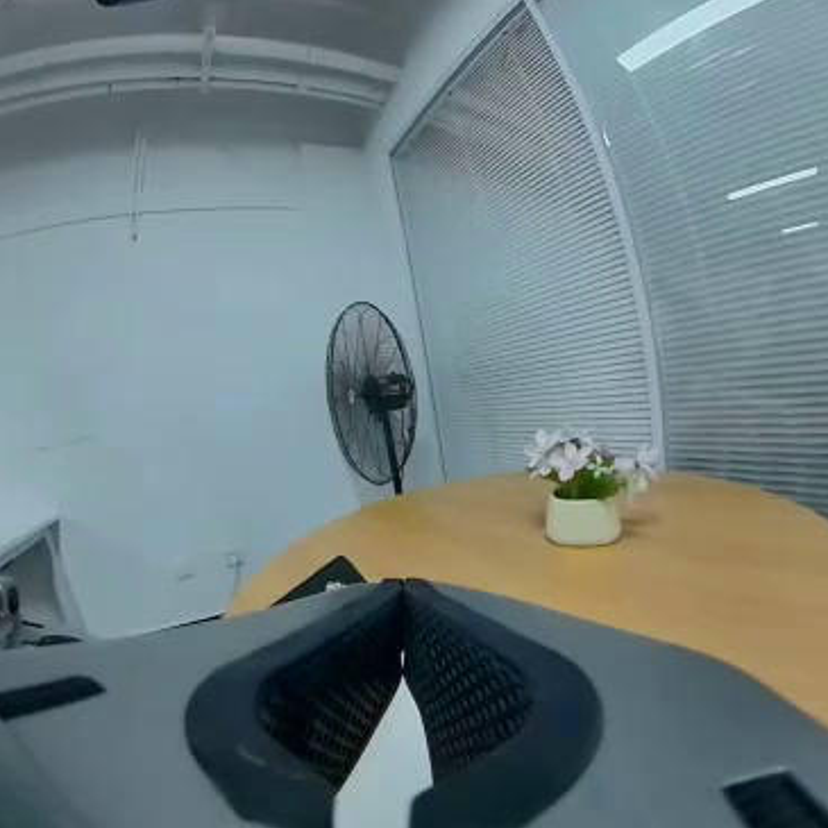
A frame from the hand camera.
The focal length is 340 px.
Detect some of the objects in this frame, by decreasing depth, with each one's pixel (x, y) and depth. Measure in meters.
black standing fan: [373, 407]; 1.464 m
white flower pot: [570, 522]; 0.502 m

